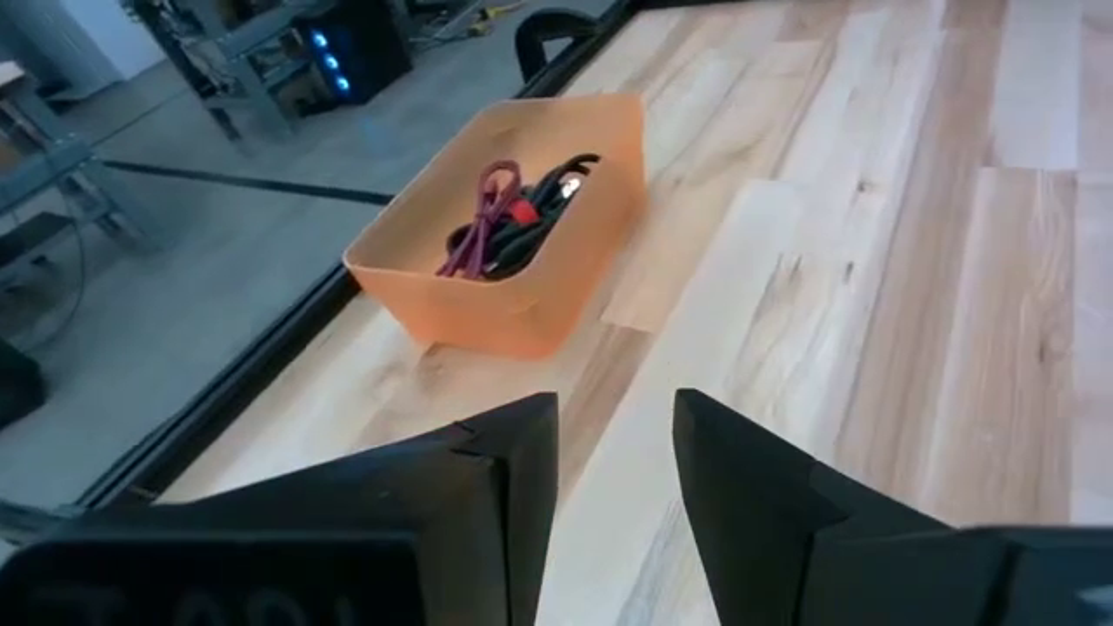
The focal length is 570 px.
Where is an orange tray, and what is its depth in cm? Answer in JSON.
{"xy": [512, 315], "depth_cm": 29.3}
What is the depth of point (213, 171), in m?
3.29
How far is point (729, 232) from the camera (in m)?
0.35
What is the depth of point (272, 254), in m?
2.38
